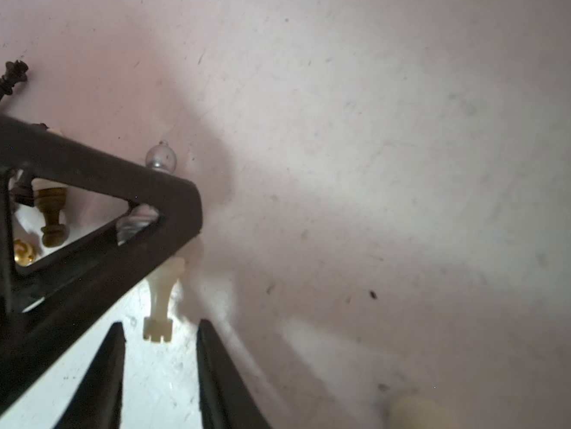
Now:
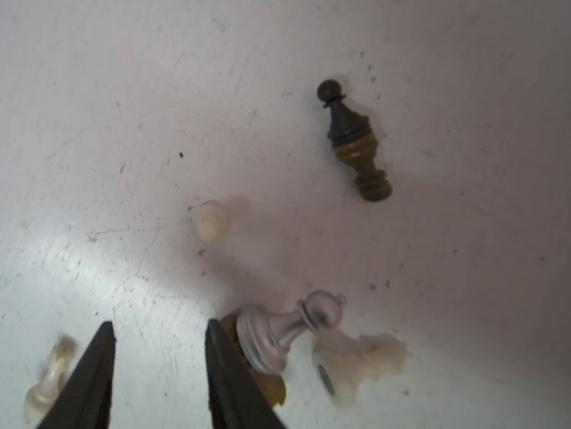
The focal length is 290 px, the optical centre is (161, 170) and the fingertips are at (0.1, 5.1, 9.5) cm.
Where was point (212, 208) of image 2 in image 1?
[431, 406]
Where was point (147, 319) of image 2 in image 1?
out of view
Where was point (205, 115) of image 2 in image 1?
[425, 242]
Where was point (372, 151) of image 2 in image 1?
out of view
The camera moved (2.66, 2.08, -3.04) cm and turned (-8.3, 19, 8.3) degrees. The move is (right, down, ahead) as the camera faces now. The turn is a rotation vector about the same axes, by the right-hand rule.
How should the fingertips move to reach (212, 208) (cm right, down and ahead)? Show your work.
Same point in image 1: (431, 406)
Lens distortion: small
Without the rotation = (431, 406) rotated by (8.3, -19, -8.3) degrees = (296, 282)
Shift in x = 296 - 212 = 84 px
Pixels from centre = 296 - 161 = 135 px
Depth = (focal length × move right - pixels from centre × move ahead) / shift = (290 × 2.66 - 135 × (-3.04)) / 84 = (771.4 - (-410.4)) / 84 = 1181.8 / 84 = 14.1 cm
Right of the camera = (x - centre x) × depth / focal length = (212 - 161) × 14.1 / 290 = 2.5 cm
Down from the camera = (y - centre y) × depth / focal length = (208 - 170) × 14.1 / 290 = 1.8 cm
Offset = (right, down, depth) - fingertips = (2.5, 1.8, 14.1) - (0.1, 5.1, 9.5) = (2.4, -3.3, 4.6) cm
Would the fingertips close on that exact spot? no
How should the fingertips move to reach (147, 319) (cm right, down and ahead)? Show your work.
Same point in image 1: out of view, so can't triangulate
Depth by eye ≈ 14.7 cm
Right of the camera ≈ -0.7 cm
Down from the camera ≈ 7.0 cm
Offset = (right, down, depth) - fingertips = (-0.7, 7.0, 14.7) - (0.1, 5.1, 9.5) = (-0.8, 1.9, 5.2) cm
Would the fingertips close on that exact spot? no
